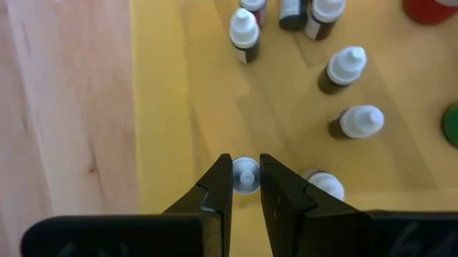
the white cap at (363, 118), width
(in mm) ~22 mm.
